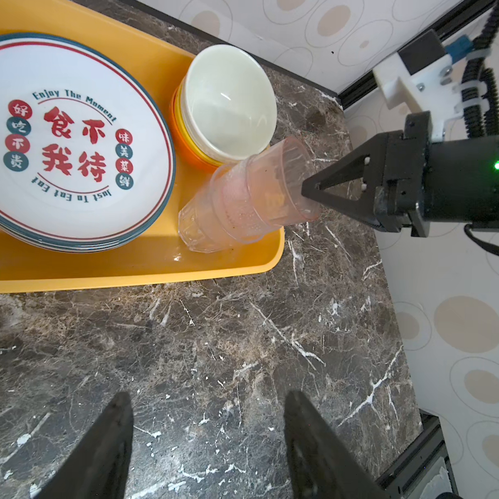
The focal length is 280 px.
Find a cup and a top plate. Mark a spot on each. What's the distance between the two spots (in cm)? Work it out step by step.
Cup: at (224, 111), depth ≈ 35.4 cm
Top plate: at (55, 142), depth ≈ 26.8 cm
Difference across the image ≈ 18.0 cm
Depth difference = 35.4 − 26.8 = 8.6 cm
Distance = √(difference across the image² + depth difference²) = √(18.0² + 8.6²) = 19.9 cm
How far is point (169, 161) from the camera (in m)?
0.310
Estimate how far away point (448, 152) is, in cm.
19.8
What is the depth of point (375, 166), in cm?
21.9
